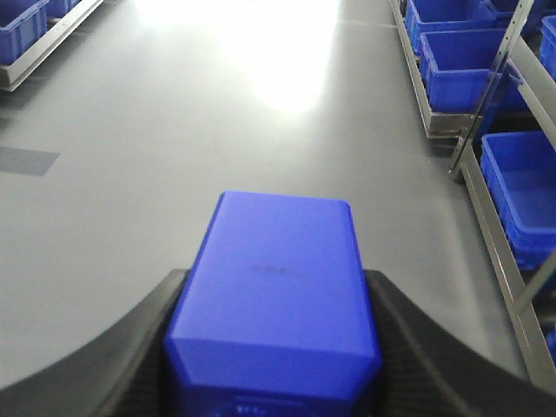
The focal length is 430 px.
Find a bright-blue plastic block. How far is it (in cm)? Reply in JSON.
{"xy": [271, 338], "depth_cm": 8.9}
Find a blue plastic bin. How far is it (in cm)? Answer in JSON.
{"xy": [518, 161], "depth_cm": 143.2}
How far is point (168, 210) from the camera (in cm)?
149.8
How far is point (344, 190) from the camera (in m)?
1.620
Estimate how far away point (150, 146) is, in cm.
175.2
